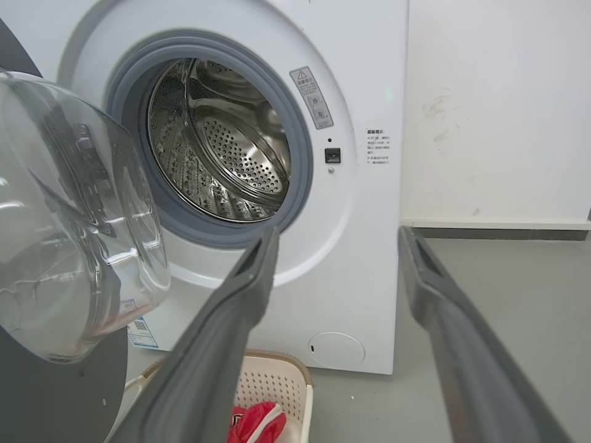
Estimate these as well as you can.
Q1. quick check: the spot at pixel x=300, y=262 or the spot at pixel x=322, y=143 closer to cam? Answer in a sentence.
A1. The spot at pixel x=322, y=143 is closer.

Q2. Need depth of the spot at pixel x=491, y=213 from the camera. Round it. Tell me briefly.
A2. Around 0.96 m.

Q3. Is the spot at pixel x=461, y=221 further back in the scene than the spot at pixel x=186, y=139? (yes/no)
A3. yes

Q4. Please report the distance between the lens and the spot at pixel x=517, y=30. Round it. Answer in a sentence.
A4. I'd estimate 0.71 m.

